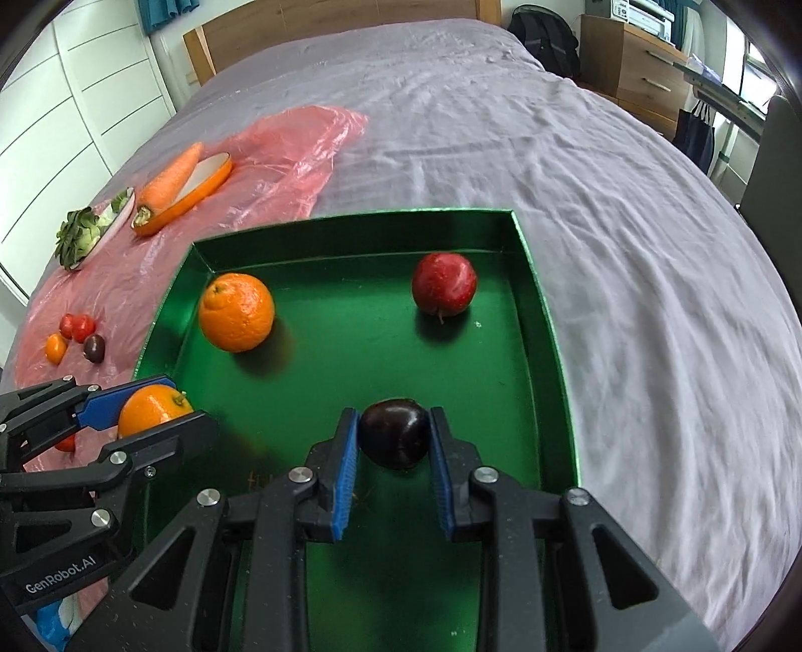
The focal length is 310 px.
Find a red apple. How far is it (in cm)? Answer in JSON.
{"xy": [443, 284], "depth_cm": 14.5}
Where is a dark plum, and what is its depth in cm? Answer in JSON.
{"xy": [395, 440], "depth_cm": 10.7}
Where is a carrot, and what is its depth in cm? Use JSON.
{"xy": [170, 178], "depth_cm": 30.0}
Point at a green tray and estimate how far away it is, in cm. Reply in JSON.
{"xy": [542, 312], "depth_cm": 12.7}
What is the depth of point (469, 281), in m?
0.146
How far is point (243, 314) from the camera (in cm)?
14.5
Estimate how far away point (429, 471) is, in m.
0.125
